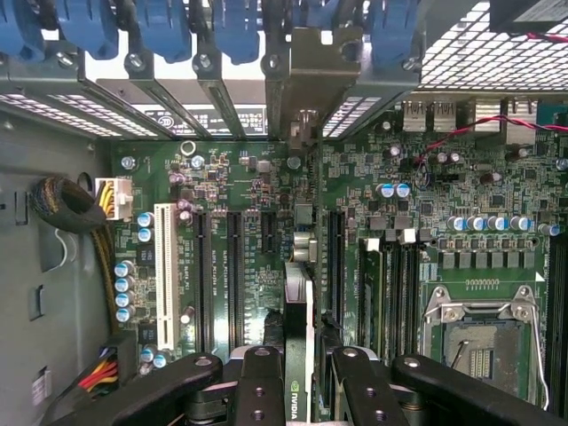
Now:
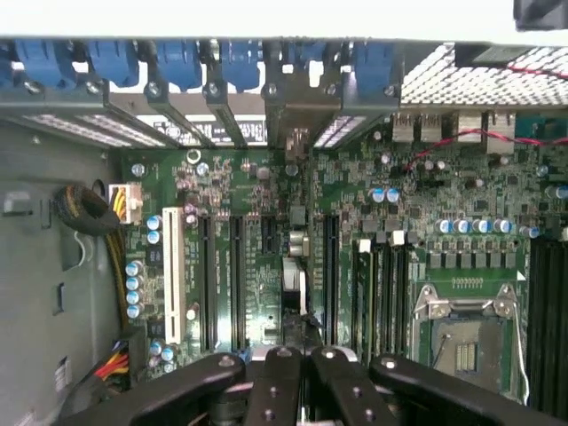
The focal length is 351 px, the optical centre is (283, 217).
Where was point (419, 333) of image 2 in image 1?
[430, 338]
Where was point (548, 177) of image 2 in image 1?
out of view
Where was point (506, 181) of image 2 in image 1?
[523, 175]
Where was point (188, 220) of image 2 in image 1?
[182, 217]
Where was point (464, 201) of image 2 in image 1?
[479, 197]
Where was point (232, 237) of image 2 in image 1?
[229, 235]
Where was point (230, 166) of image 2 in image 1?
[227, 159]
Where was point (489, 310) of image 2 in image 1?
[506, 313]
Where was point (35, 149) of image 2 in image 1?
[8, 136]
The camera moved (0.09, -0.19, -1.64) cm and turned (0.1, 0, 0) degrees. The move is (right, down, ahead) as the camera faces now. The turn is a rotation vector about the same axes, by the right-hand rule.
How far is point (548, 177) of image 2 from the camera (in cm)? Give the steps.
In image 1: out of view, so can't triangulate
Estimated depth ≈ 23.7 cm
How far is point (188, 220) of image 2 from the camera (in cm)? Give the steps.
In image 1: (182, 217)
Lens distortion: small
With the camera's turn undone = (182, 217) rotated by (-0.1, 0, 0) degrees = (182, 218)
Shift in x = 182 - 188 = -6 px, too small to triangulate
Estimated depth ≈ 22.1 cm
